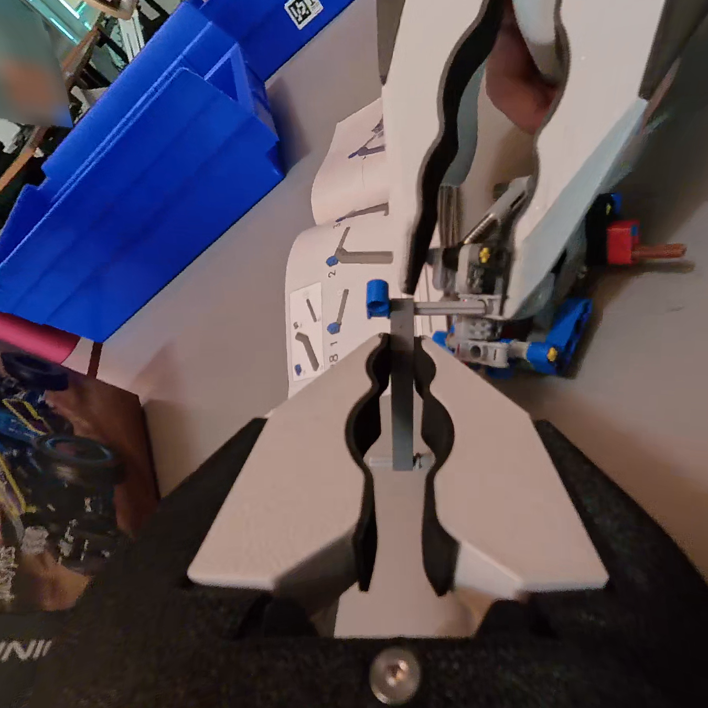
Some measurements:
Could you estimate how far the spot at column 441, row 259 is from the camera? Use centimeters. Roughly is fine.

14

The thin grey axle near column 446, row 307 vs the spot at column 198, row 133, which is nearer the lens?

thin grey axle near column 446, row 307

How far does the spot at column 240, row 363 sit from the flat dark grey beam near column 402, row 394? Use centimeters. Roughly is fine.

18

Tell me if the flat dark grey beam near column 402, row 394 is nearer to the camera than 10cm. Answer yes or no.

no

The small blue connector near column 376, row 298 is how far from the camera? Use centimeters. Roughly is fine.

13

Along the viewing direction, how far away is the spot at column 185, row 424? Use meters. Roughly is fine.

0.31

